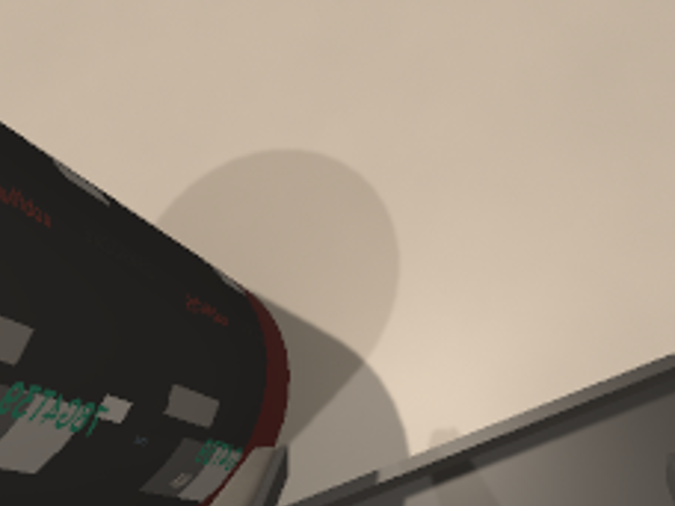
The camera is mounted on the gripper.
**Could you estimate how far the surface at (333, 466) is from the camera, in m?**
0.24

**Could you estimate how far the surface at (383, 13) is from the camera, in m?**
0.28

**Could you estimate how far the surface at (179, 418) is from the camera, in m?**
0.20

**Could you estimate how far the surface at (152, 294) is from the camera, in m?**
0.19

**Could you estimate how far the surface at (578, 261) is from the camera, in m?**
0.23

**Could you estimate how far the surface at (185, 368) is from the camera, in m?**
0.20

